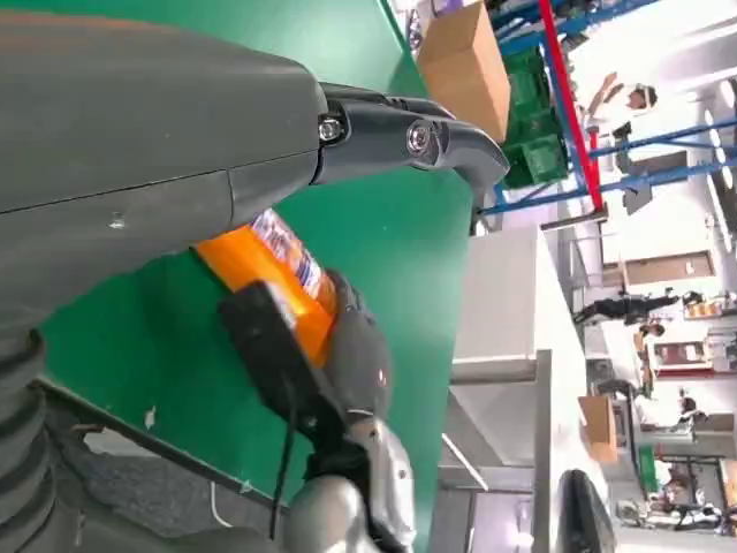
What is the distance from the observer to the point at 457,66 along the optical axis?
875 millimetres

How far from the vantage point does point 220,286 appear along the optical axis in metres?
0.45

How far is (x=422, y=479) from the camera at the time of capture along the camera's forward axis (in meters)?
0.73

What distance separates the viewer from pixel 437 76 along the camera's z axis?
0.89 meters
